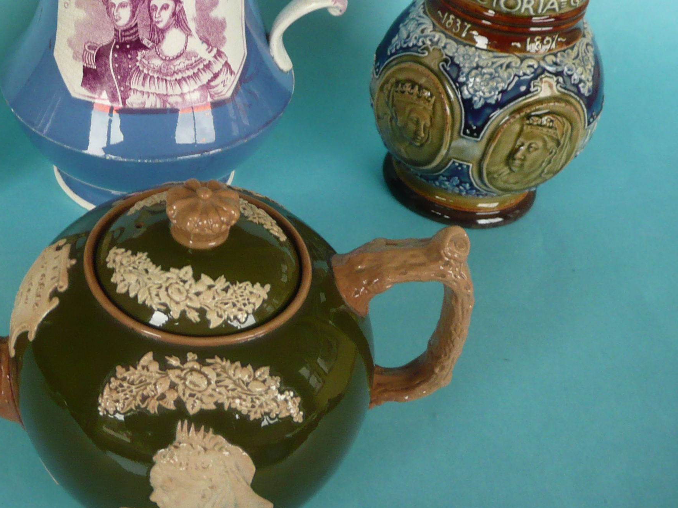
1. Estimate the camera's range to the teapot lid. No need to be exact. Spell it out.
five hundred thirteen millimetres
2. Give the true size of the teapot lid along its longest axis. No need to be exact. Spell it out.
eighty-six millimetres
